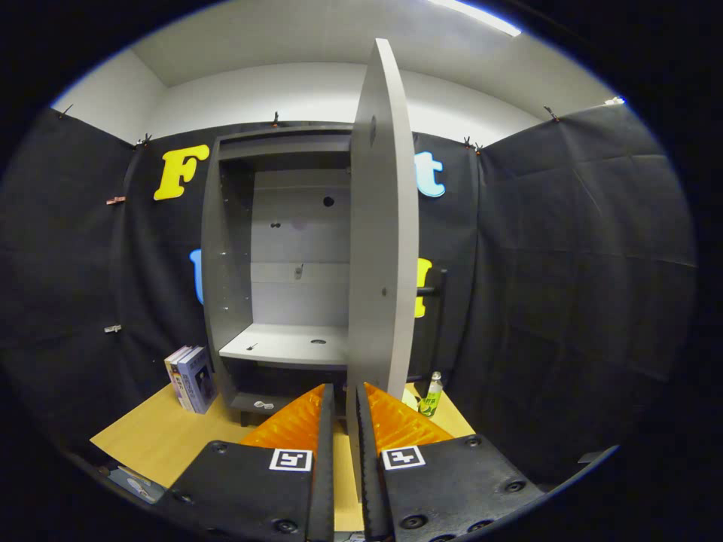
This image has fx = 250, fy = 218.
### Depth ordering question: the spot at pixel x=186, y=252 in front of the spot at pixel x=453, y=186 relative to the camera?
Yes

### Any idea how far the spot at pixel x=453, y=186 is from the spot at pixel x=277, y=239? [meters]
0.819 m

### How far off is the spot at pixel x=483, y=310 from whoever took this picture? [meters]
1.017 m

### The spot at pixel x=185, y=357 or the spot at pixel x=277, y=239, farther from camera?
The spot at pixel x=277, y=239

### Give the depth of the spot at pixel x=154, y=379 relative to the camera. [meters]
0.744 m

### Compute the depth of the spot at pixel x=289, y=252 in camera coordinates. [meters]
0.785 m

